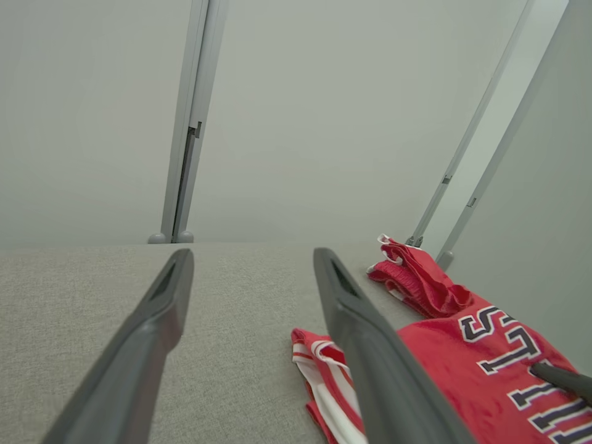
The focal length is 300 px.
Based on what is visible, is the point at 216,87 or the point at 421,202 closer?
the point at 216,87

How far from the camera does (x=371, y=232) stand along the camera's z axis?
1.161 metres

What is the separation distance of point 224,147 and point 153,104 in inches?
6.97

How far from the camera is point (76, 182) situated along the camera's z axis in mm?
520

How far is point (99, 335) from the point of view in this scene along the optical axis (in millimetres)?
217

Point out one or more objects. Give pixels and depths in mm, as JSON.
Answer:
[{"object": "jersey", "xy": [482, 370], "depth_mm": 254}]

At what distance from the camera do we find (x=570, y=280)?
0.917 meters

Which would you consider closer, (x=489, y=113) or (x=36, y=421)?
(x=36, y=421)

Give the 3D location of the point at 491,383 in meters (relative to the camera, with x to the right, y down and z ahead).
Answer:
(0.155, 0.128, 0.245)

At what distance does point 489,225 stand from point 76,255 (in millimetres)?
1239

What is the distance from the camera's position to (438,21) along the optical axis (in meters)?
0.886

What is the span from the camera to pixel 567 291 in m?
0.921

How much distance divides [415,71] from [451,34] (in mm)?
159

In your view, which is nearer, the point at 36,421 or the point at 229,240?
the point at 36,421

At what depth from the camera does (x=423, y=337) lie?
0.915 ft

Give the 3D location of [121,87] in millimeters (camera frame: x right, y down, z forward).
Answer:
(-309, -241, 509)

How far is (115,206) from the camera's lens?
0.583 meters

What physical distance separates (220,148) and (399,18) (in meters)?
0.573
